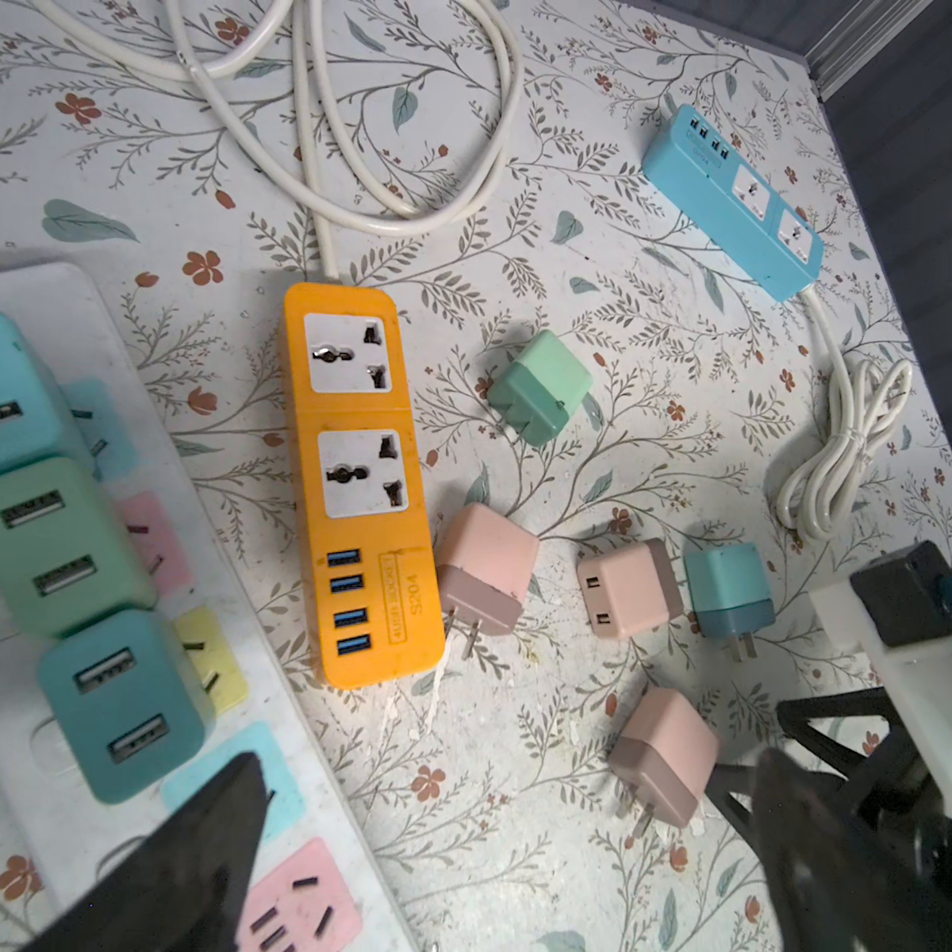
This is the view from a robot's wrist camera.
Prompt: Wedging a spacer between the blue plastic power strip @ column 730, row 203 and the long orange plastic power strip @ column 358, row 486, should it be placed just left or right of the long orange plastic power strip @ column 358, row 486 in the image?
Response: right

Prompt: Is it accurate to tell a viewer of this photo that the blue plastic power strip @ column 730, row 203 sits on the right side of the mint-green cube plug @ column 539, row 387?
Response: yes

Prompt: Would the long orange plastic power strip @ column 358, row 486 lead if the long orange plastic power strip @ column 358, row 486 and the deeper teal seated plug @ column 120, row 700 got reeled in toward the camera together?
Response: no

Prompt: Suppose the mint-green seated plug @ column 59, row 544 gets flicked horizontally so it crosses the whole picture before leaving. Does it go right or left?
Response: right

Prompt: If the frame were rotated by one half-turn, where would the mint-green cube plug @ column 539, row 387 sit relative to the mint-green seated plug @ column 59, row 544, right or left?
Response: left

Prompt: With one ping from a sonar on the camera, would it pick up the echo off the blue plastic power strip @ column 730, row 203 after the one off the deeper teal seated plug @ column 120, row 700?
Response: yes

